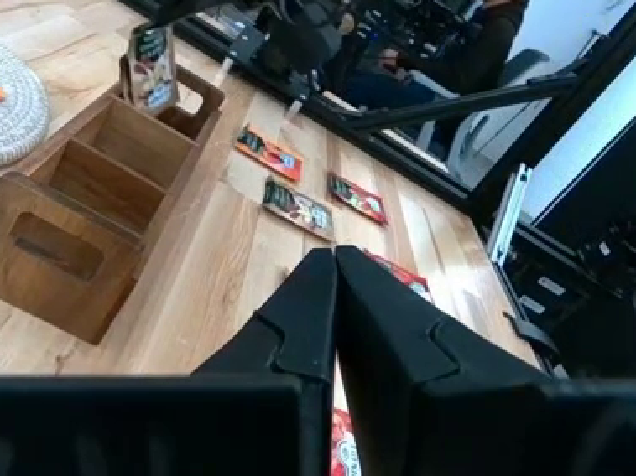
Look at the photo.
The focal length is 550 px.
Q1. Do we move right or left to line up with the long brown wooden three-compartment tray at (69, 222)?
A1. It's left for the long brown wooden three-compartment tray.

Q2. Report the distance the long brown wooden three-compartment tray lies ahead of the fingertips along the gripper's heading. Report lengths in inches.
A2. 5 inches ahead.

